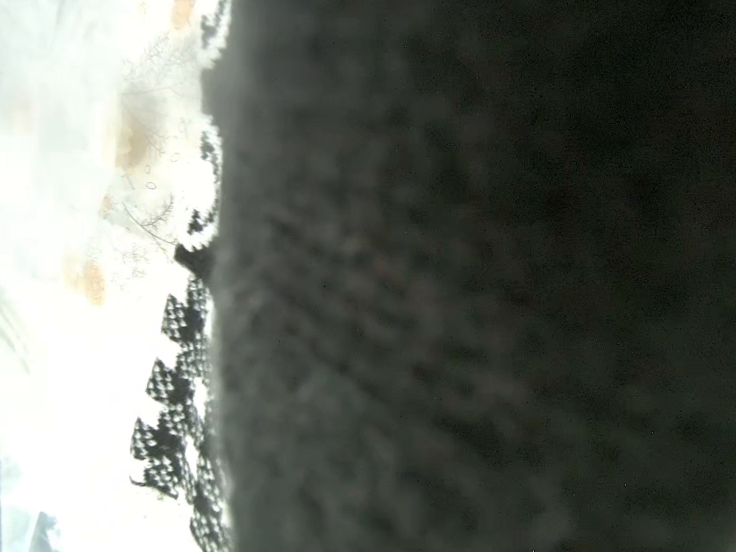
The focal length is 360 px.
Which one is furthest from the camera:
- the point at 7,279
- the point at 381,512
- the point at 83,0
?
the point at 7,279

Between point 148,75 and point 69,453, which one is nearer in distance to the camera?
point 148,75

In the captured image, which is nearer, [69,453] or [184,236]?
[184,236]

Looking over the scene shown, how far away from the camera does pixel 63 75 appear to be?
304 millimetres

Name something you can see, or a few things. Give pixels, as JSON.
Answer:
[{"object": "dark scarf", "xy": [472, 298]}]

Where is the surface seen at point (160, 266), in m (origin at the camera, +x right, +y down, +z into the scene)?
(-0.146, -0.006, 0.254)

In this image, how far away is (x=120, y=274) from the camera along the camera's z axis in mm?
280

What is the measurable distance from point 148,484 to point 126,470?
0.103ft

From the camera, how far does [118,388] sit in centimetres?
29.2

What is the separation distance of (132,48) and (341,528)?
1.022 ft

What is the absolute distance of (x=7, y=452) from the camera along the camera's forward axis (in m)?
0.423

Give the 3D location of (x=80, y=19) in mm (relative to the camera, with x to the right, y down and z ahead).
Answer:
(-223, -185, 285)

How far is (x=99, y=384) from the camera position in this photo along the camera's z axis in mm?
308

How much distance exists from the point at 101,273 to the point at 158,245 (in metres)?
0.083

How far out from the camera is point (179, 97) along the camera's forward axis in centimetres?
23.3

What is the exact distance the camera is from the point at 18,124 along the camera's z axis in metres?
0.351

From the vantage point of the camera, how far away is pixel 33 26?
1.063 feet

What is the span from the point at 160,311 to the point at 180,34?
0.169m
